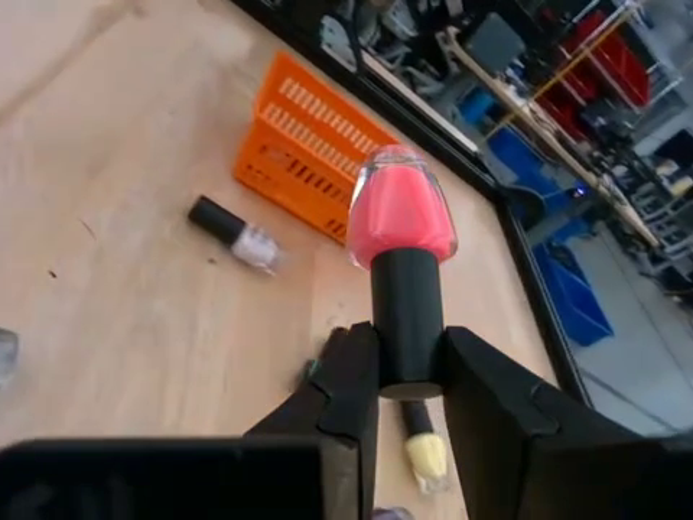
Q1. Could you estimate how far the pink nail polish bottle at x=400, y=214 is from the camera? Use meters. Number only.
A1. 0.105

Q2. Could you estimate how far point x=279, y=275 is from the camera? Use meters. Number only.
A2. 0.294

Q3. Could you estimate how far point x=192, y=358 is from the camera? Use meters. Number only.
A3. 0.220

